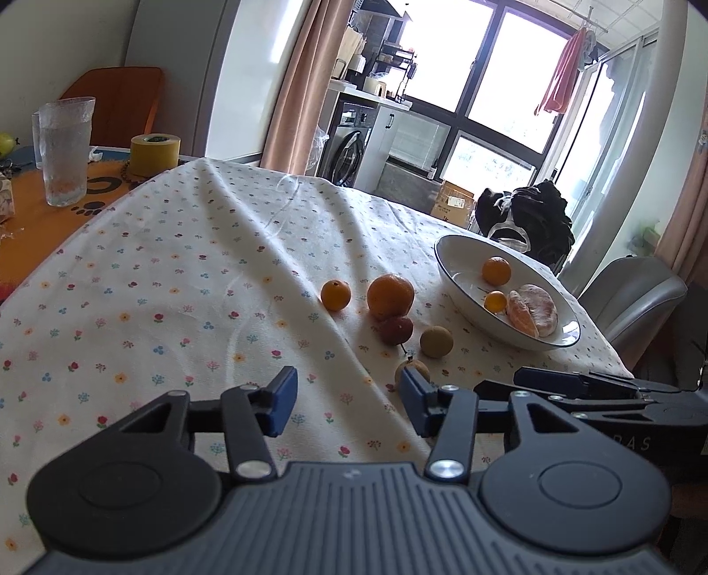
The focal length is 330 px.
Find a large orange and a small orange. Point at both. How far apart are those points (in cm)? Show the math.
Large orange: at (389, 294), depth ≈ 26.2 cm
Small orange: at (335, 294), depth ≈ 26.5 cm
Difference in the image plane ≈ 4.3 cm
Depth difference = 26.5 - 26.2 = 0.3 cm
Straight-line distance = √(difference in the image plane² + depth difference²) = √(4.3² + 0.3²) = 4.3 cm
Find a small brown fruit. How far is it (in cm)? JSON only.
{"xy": [436, 340], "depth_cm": 25.5}
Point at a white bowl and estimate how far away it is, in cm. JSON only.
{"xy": [460, 256], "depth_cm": 40.1}
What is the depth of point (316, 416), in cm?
18.8
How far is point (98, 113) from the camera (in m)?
0.699
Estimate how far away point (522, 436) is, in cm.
6.6
